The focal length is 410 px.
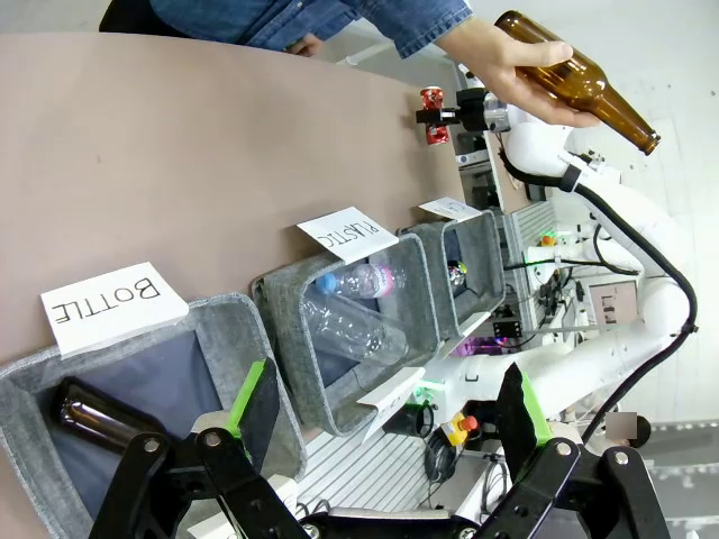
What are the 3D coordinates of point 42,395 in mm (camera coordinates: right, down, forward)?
(-314, 119, 303)

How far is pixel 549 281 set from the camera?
6.819 feet

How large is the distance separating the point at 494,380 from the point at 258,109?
761mm

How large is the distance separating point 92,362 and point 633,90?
138.88 inches

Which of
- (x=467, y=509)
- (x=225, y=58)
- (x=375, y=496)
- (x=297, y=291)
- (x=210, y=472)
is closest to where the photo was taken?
(x=210, y=472)

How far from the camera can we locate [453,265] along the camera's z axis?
0.942 metres

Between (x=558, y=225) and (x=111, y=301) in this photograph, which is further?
(x=558, y=225)

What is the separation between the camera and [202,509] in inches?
14.98

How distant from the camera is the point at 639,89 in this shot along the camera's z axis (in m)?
2.388

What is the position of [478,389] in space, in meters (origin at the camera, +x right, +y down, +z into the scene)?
(0.284, 0.273, 0.925)

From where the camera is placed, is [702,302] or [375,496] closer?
[375,496]

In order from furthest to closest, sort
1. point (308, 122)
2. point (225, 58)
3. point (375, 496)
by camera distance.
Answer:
point (375, 496) > point (308, 122) > point (225, 58)

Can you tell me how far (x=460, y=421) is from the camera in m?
1.071

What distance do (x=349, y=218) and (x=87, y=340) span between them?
0.416 meters

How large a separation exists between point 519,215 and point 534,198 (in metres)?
0.367

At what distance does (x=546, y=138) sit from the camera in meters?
0.661

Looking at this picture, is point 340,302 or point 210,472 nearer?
point 210,472

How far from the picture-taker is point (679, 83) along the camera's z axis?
2.164m

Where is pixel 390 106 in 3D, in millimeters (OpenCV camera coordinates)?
(66, -363, 822)

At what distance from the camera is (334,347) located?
621 millimetres

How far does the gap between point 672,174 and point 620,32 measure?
1194mm

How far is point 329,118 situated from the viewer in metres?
0.673

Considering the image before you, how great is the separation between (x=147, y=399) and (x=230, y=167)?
1.025 feet
